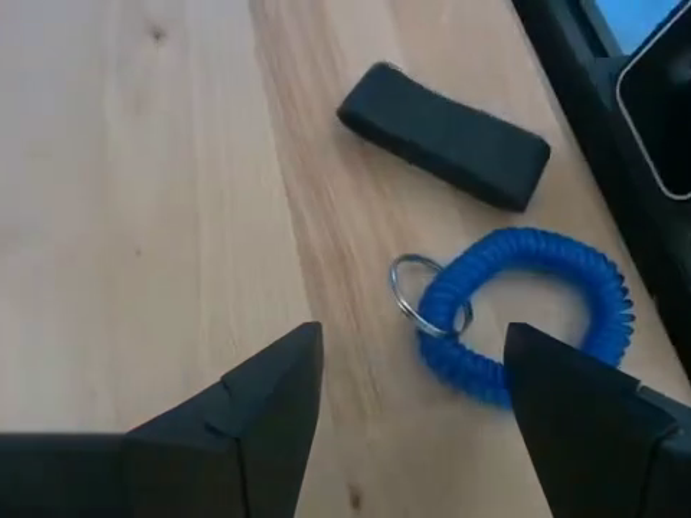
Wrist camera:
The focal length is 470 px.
<question>Does point column 172, row 143 fall at a range of less than 6 centimeters from the camera?</question>
<answer>No</answer>
<question>Is the gap between the camera and point column 249, row 390 smaller than 3 centimeters?</question>
<answer>No</answer>
<question>Looking at this photo, what's the depth of point column 269, row 364? Answer in a sentence.</question>
<answer>It's 8.1 centimeters away.</answer>
<question>Can you tell how far point column 89, row 194 is from the camera? Tell me briefly.</question>
<answer>Looks like 12.7 centimeters.</answer>
<question>Which is closer to the camera if you compare point column 36, row 458 and point column 101, row 357? Answer in a sentence.</question>
<answer>I'd say point column 36, row 458.</answer>
<question>Please report the distance between the lens and point column 336, row 312. Tell me briefly.</question>
<answer>Close to 11.9 centimeters.</answer>
